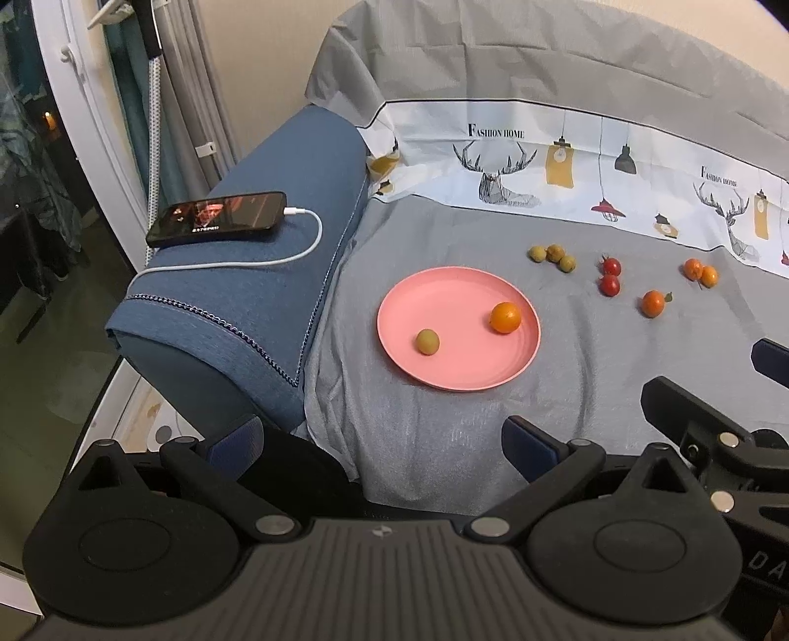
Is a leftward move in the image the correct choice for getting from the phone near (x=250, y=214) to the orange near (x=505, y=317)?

No

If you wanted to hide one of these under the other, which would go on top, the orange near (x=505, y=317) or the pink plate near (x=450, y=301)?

The pink plate

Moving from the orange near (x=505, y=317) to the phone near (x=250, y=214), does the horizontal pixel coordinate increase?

No

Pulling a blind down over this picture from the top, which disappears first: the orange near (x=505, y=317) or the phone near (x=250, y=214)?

The phone

